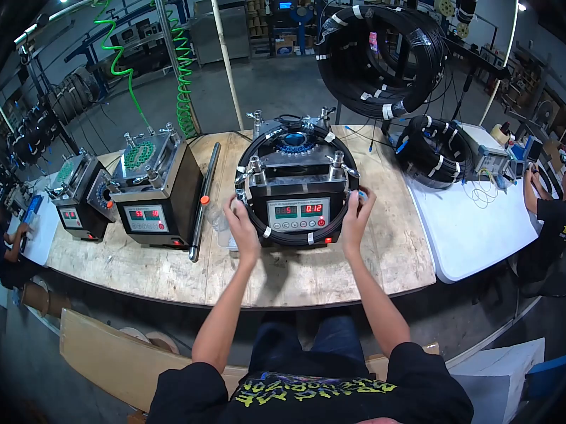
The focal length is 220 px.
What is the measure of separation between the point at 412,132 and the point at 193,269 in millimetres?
955

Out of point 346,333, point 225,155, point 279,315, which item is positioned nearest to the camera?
point 346,333

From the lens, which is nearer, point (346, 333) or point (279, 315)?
point (346, 333)

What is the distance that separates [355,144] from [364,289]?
0.632 metres

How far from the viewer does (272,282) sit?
1.956 feet

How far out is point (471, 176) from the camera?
0.718 meters

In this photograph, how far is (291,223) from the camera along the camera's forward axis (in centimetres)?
54.1

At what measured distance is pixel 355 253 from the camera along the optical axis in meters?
0.453

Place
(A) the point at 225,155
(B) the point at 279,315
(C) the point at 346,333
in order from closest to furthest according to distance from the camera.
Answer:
1. (C) the point at 346,333
2. (B) the point at 279,315
3. (A) the point at 225,155

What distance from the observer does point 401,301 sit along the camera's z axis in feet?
3.718

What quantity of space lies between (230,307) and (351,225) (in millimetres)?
306

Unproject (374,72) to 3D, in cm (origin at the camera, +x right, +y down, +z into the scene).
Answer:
(32.5, -48.8, 59.9)

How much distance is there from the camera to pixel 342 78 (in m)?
0.510

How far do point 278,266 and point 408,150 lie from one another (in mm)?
684

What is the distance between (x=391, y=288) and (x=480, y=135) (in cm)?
93.0

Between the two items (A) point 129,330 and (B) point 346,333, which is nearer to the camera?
(B) point 346,333

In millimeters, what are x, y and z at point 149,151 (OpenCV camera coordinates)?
(-376, -166, 512)

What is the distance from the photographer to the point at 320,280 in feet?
1.935

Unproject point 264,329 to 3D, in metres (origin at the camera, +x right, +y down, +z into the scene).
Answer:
(-0.062, 0.397, 0.653)

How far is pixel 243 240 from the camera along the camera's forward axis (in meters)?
0.468

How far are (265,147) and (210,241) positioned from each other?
356mm

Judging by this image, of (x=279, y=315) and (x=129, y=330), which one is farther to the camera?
(x=129, y=330)

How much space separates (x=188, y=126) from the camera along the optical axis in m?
0.897
